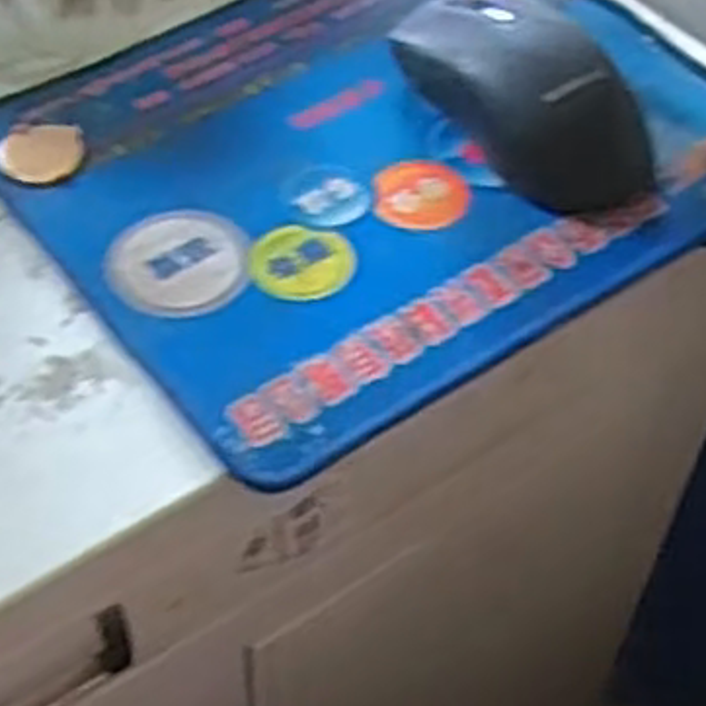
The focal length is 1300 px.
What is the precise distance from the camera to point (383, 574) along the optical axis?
0.52 metres

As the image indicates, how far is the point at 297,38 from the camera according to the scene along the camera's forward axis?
1.721ft

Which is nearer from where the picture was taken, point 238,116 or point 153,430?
point 153,430

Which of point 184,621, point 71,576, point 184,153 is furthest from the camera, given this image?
point 184,153

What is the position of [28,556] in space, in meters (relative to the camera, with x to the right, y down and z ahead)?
(-0.095, 0.060, 0.374)

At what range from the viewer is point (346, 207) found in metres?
0.46

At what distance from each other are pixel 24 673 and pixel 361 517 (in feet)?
0.45

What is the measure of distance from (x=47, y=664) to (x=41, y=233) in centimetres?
15.1

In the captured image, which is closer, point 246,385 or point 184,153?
point 246,385

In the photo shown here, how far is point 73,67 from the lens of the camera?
0.51 metres

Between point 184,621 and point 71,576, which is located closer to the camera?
point 71,576

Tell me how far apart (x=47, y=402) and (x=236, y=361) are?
62 mm

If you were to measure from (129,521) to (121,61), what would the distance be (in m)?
0.22

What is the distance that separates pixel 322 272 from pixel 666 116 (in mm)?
151

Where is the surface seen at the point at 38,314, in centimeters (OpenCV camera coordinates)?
(-10.6, -1.3, 43.0)

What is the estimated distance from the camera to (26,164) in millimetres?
468

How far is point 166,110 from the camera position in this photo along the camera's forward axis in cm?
49.6

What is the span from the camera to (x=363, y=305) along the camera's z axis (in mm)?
436

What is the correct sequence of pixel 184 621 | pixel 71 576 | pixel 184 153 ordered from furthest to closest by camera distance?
pixel 184 153 > pixel 184 621 > pixel 71 576

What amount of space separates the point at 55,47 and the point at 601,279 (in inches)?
9.22

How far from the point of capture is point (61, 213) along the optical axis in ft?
1.50

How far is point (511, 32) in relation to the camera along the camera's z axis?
1.569 ft

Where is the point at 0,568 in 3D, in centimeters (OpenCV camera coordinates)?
(-10.3, 6.3, 37.2)
